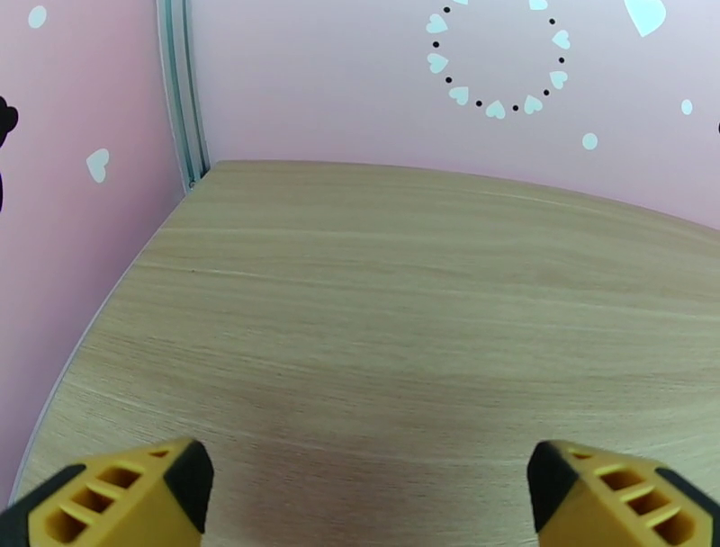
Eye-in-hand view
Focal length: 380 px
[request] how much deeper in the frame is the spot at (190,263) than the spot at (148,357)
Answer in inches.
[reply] 2.8
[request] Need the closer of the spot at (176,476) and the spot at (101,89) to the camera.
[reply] spot at (176,476)
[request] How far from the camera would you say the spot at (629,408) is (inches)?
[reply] 7.8
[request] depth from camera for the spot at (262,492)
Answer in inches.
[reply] 6.6
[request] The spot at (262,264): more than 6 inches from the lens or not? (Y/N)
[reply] Y
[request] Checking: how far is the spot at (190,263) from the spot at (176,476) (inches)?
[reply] 10.1
